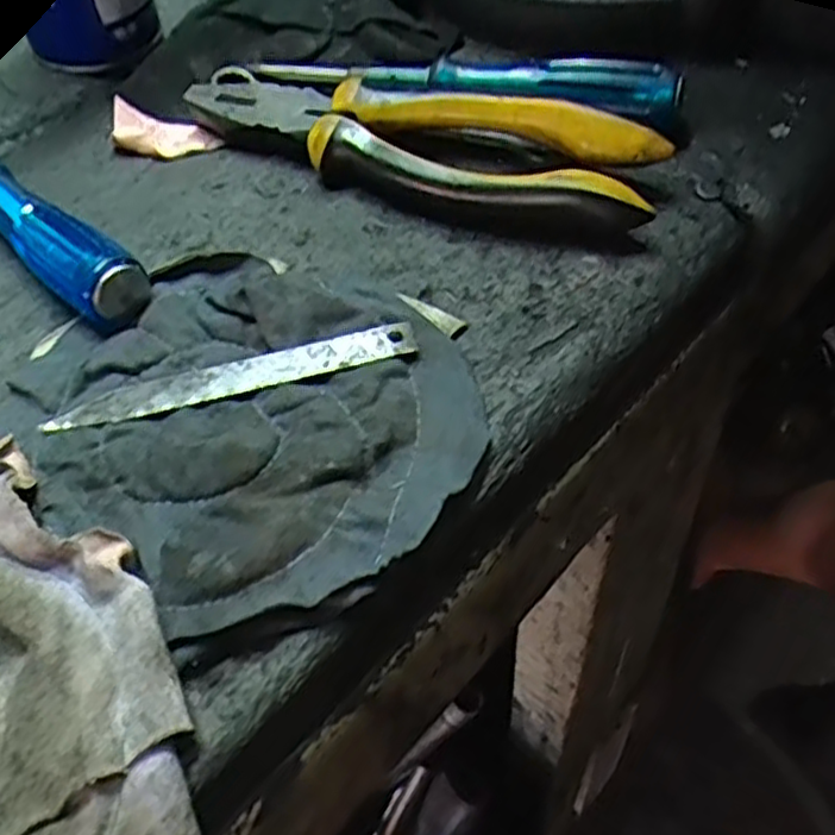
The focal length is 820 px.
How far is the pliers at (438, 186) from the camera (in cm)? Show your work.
Edges: (184, 100), (673, 149)
Physical span across the line of sight ≈ 20.1 cm
Span in pixels = √((673 − 184)² + (149 − 100)²) = 491 px
Depth = focal length × physical span / span in pixels = 820 × 20.1 / 491 = 33.6 cm
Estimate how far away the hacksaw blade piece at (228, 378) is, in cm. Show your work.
Edges: (44, 423), (413, 338)
Physical span across the line of sight ≈ 12.4 cm
Span in pixels = √((413 − 44)² + (423 − 338)²) = 379 px
Depth = focal length × physical span / span in pixels = 820 × 12.4 / 379 = 26.8 cm
